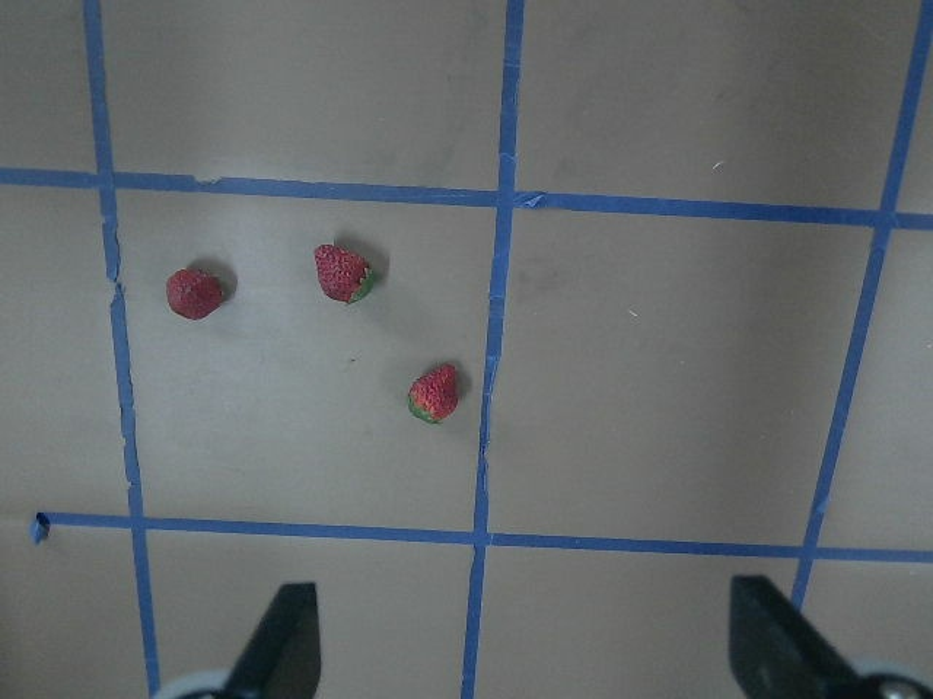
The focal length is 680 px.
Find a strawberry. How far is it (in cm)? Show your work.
Pixel: (344, 275)
Endpoints: (317, 266), (370, 285)
Apparent span = sqrt((370 - 317)^2 + (285 - 266)^2) = 56 px
Actual span: about 3.3 cm
Distance = focal length * actual span / apparent span = 680 * 3.3 / 56 = 40.1 cm
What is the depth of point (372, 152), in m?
0.405
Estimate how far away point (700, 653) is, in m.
0.510
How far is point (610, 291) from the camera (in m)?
0.430
